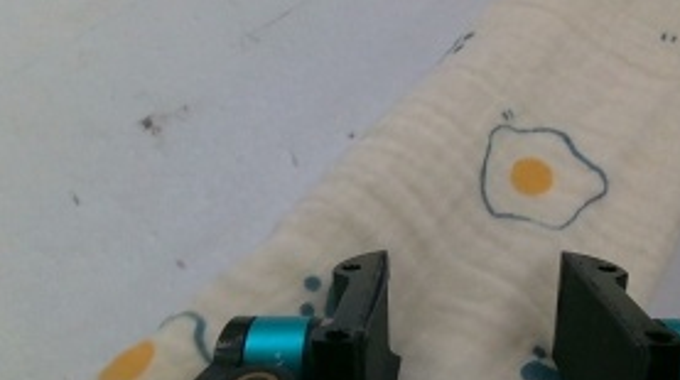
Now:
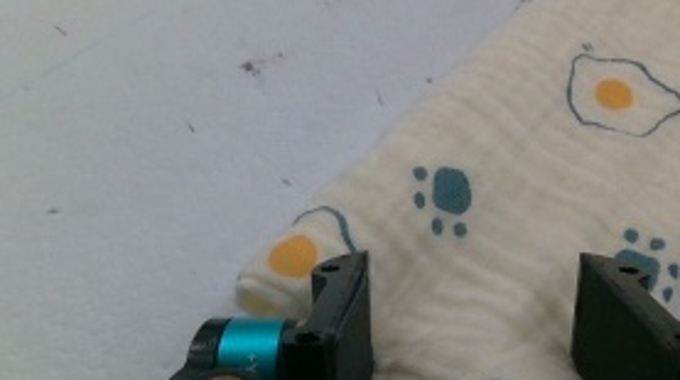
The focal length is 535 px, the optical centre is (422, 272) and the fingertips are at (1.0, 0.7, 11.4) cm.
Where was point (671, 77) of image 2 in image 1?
[597, 150]
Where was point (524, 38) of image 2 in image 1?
[439, 104]
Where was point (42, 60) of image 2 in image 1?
out of view
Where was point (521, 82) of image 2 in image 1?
[432, 162]
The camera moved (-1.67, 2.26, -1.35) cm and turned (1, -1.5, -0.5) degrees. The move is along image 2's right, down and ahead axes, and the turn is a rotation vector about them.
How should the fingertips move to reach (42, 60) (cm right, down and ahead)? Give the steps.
In image 1: out of view, so can't triangulate
Depth ≈ 15.0 cm
Right of the camera ≈ -10.8 cm
Down from the camera ≈ -6.0 cm
Offset = (right, down, depth) - fingertips = (-10.8, -6.0, 15.0) - (1.0, 0.7, 11.4) = (-11.8, -6.7, 3.6) cm
Between the fingers? no
